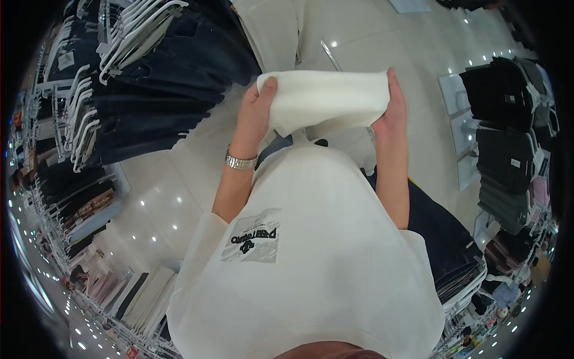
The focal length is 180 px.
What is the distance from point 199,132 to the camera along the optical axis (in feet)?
4.617

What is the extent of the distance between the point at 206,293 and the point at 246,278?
58 mm

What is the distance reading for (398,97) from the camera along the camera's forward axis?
0.259m

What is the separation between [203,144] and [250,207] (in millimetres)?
1341

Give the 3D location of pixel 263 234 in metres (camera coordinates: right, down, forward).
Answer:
(-0.030, 0.076, 0.231)

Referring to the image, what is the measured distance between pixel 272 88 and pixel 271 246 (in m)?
0.251

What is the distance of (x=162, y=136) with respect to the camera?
1.115 m

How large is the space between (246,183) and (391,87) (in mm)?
347

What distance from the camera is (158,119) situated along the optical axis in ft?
3.414

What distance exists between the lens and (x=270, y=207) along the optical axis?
267 millimetres

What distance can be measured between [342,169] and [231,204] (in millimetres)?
237

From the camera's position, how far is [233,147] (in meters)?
0.331

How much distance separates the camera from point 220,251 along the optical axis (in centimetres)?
23.8

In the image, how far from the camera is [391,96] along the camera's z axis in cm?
26.4

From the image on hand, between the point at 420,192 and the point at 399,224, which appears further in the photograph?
the point at 420,192

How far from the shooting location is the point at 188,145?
1446 mm

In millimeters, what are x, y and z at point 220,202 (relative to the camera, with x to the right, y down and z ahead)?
(-141, 55, 373)

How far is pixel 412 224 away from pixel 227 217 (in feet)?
2.426

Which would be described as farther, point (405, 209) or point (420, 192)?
point (420, 192)

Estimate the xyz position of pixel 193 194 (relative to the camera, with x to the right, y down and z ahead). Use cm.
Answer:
(-88.2, 17.3, 158.3)
